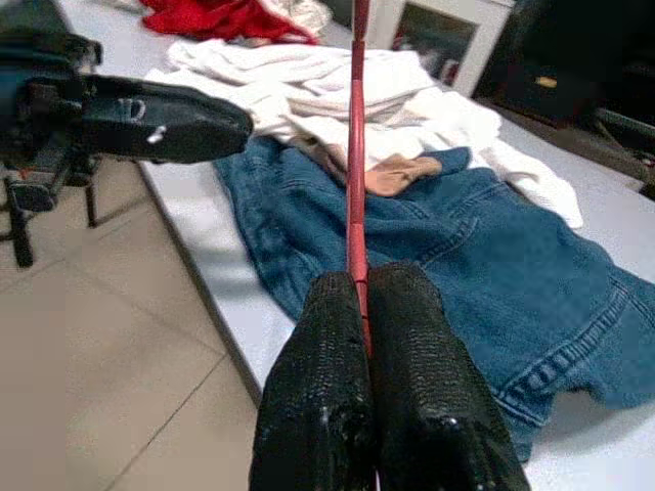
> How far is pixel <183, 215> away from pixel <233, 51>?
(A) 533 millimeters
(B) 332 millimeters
(B) 332 millimeters
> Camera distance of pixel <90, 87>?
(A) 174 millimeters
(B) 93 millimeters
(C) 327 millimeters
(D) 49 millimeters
(A) 174 millimeters
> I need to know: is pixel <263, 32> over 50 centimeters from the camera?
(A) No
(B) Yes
(B) Yes
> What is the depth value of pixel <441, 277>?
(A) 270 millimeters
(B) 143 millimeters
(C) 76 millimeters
(A) 270 millimeters
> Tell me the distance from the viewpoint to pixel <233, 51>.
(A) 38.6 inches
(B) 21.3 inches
(B) 21.3 inches
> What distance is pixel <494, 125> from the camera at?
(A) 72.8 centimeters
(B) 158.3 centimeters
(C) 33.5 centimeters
(A) 72.8 centimeters
